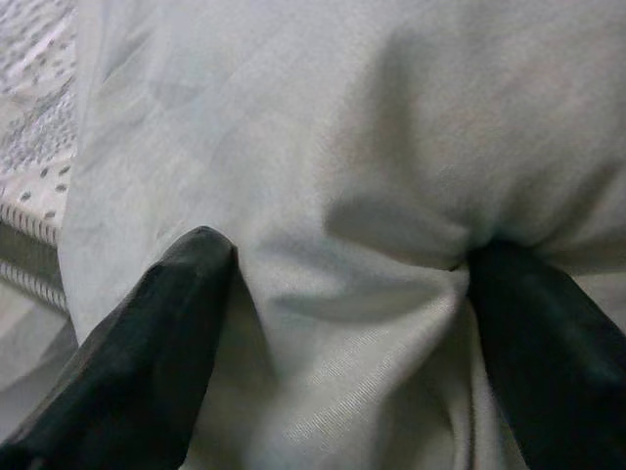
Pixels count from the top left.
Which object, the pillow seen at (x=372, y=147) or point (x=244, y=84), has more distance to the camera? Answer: Point (x=244, y=84) is deeper.
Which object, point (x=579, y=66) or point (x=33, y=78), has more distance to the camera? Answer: Point (x=33, y=78) is deeper.
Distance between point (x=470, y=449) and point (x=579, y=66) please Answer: It comes to 2.9 in.
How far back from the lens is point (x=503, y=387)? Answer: I'd estimate 3.2 in.
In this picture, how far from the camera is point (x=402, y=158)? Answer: Depth: 2.7 in.
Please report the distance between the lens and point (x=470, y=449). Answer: Somewhere near 3.2 in.
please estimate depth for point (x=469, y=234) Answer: 3.1 in or so.
